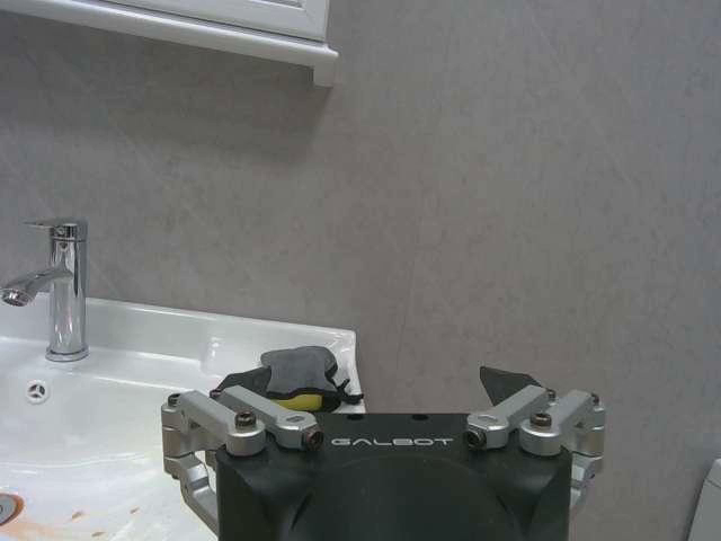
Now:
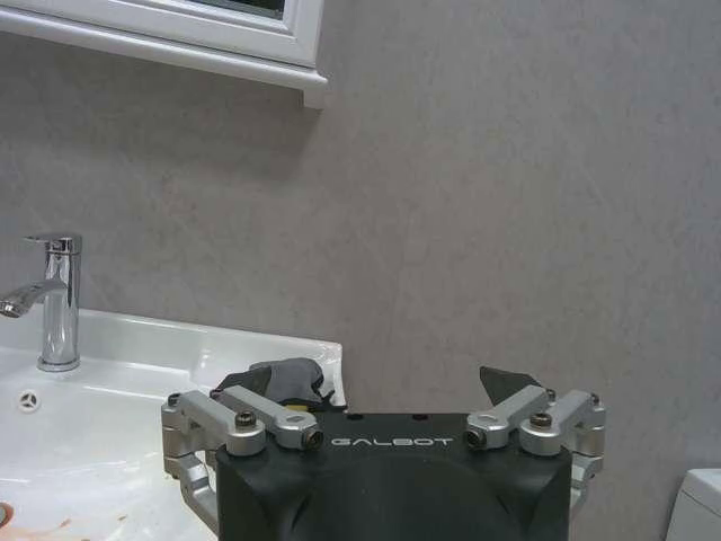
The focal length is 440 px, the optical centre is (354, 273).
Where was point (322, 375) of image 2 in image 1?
[336, 364]
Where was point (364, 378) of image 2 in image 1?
[378, 366]
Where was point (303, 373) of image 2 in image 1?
[316, 362]
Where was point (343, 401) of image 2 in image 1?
[358, 390]
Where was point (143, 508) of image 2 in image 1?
[155, 501]
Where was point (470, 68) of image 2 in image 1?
[487, 41]
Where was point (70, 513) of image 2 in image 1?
[81, 505]
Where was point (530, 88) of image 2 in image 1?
[550, 62]
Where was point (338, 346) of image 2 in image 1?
[352, 334]
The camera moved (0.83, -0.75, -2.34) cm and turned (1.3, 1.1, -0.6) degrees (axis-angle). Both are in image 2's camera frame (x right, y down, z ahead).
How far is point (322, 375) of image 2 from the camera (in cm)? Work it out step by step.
Same point in image 1: (336, 364)
Lens distortion: small
Corrected for the turn = (336, 364) rotated by (-1.3, -1.1, 0.6) degrees = (326, 374)
Disparity in x = 326 - 322 = 4 px, too small to triangulate
Depth ≈ 64.4 cm
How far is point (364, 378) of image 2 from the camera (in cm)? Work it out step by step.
Same point in image 1: (378, 366)
Lens distortion: small
Corrected for the turn = (378, 366) rotated by (-1.3, -1.1, 0.6) degrees = (369, 377)
Disparity in x = 369 - 364 = 5 px, too small to triangulate
Depth ≈ 74.0 cm
